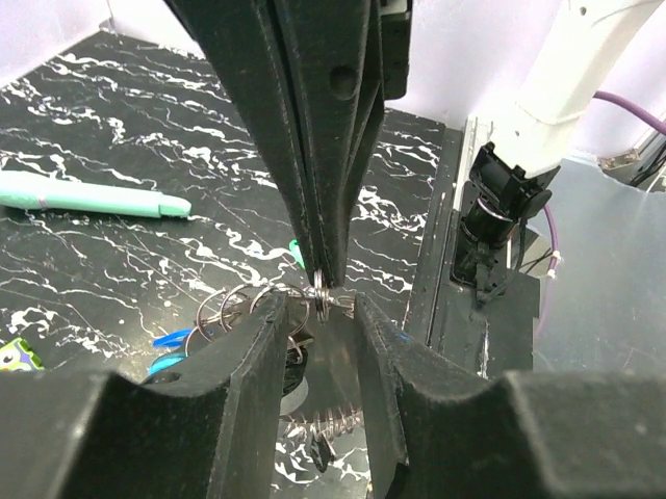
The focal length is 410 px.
1. The point at (66, 111) vs the point at (364, 147), which is nearer the lens?
a: the point at (364, 147)
b: the point at (66, 111)
a
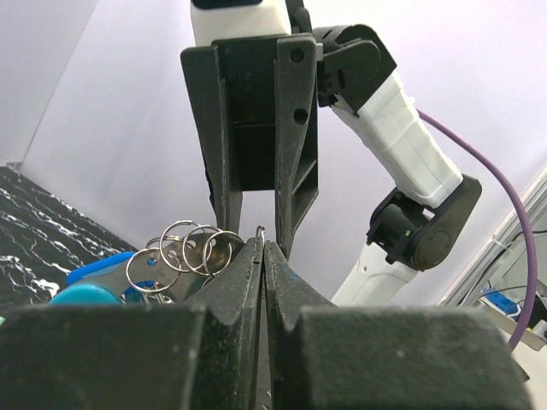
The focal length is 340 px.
2. The point at (502, 213) vs the point at (27, 248), which is nearer the lens?
a: the point at (502, 213)
b: the point at (27, 248)
b
